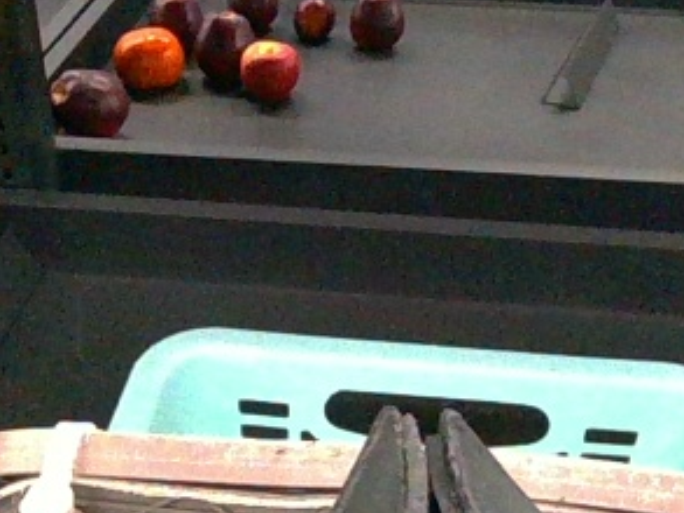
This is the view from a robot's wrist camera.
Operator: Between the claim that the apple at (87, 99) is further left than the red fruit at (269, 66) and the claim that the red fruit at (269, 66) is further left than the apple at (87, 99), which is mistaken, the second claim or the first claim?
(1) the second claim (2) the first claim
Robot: 1
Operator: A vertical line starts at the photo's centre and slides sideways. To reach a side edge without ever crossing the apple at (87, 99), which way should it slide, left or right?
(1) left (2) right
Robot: 2
